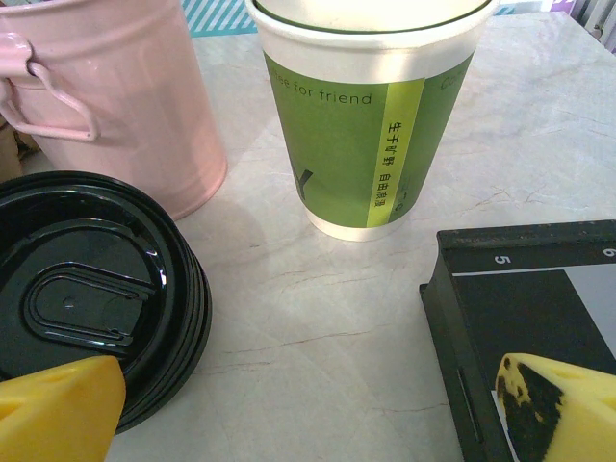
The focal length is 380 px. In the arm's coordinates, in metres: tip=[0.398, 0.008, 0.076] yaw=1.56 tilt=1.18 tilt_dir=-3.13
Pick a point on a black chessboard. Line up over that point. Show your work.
Black chessboard: pixel (520, 318)
Where the gripper would land: (316, 439)
Offset right in the picture: about 0.069 m
Offset up in the picture: about 0.026 m
Picture right, in the arm's axes = (cos(yaw), sin(yaw)) = (cos(1.56), sin(1.56)) = (0.011, 1.000)
Picture up, in the arm's axes = (-sin(yaw), cos(yaw)) = (-1.000, 0.011)
Move = offset right * picture right + offset up * picture up = 0.069 * (0.011, 1.000) + 0.026 * (-1.000, 0.011) = (-0.025, 0.069) m
Goal = tip + move = (0.398, 0.008) + (-0.025, 0.069) = (0.373, 0.077) m
Distance to move = sqrt((-0.025)^2 + 0.069^2) = 0.073 m
Lined up already (within 0.02 m)? 0.073 >= 0.02, so no
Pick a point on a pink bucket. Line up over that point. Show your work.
Pink bucket: pixel (115, 96)
Where the gripper would land: (316, 439)
Offset right in the picture: about -0.078 m
Offset up in the picture: about 0.109 m
Picture right, in the arm's axes = (cos(yaw), sin(yaw)) = (cos(1.56), sin(1.56)) = (0.011, 1.000)
Picture up, in the arm's axes = (-sin(yaw), cos(yaw)) = (-1.000, 0.011)
Move = offset right * picture right + offset up * picture up = -0.078 * (0.011, 1.000) + 0.109 * (-1.000, 0.011) = (-0.110, -0.077) m
Goal = tip + move = (0.398, 0.008) + (-0.110, -0.077) = (0.288, -0.069) m
Distance to move = sqrt((-0.110)^2 + (-0.077)^2) = 0.134 m
Lined up already (within 0.02 m)? 0.134 >= 0.02, so no
